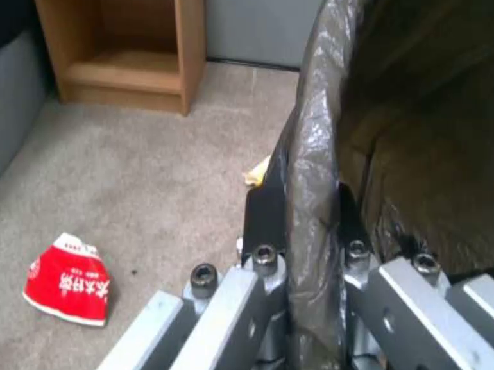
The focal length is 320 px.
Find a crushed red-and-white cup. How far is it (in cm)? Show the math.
Location: (70, 287)
Edges: (31, 264), (109, 292)
Apparent size = sqrt((109 - 31)^2 + (292 - 264)^2) = 83 px
True size ≈ 15.2 cm
Depth = focal length * true size / apparent size = 320 * 15.2 / 83 = 58.6 cm
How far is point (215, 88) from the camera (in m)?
1.107
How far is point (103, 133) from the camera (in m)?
0.899
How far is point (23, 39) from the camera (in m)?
0.833
